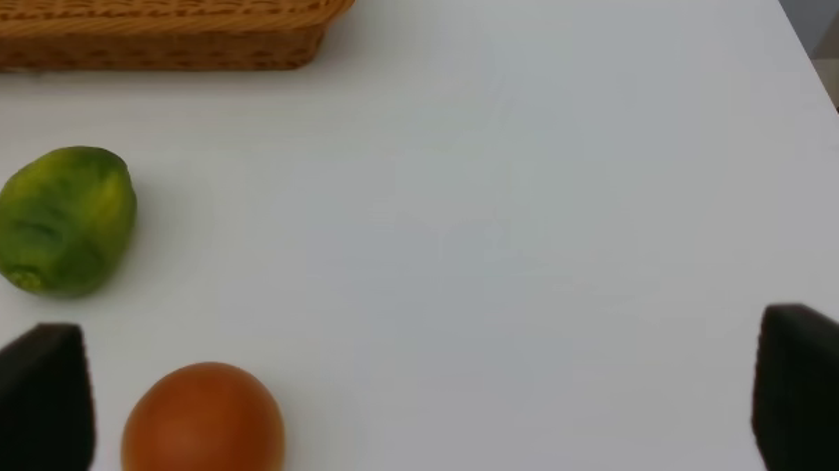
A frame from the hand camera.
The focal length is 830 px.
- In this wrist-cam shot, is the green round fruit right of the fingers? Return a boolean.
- false
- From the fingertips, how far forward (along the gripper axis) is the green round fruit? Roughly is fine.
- Along the tool axis, the green round fruit sits beyond the tool tip by 25 centimetres.
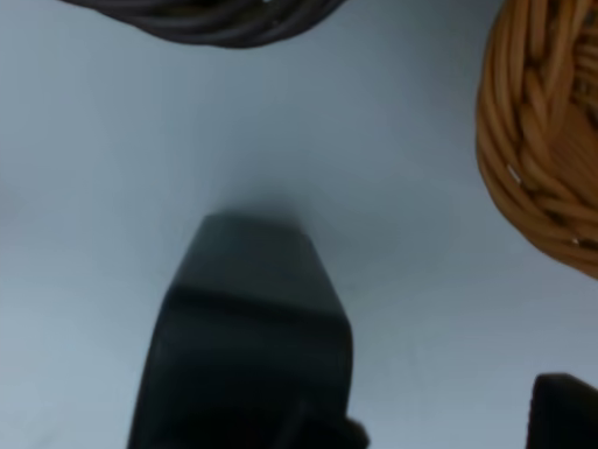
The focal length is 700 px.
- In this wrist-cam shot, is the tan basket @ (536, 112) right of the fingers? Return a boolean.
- true
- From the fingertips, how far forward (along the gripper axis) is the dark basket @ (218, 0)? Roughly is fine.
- Along the tool axis, the dark basket @ (218, 0) sits beyond the tool tip by 5 centimetres.
